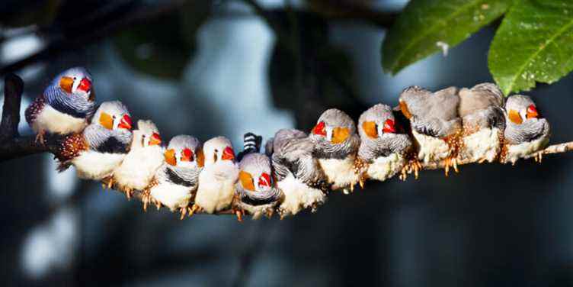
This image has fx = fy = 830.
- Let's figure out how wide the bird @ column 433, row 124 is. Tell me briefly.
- The bird @ column 433, row 124 measures 4.2 cm across.
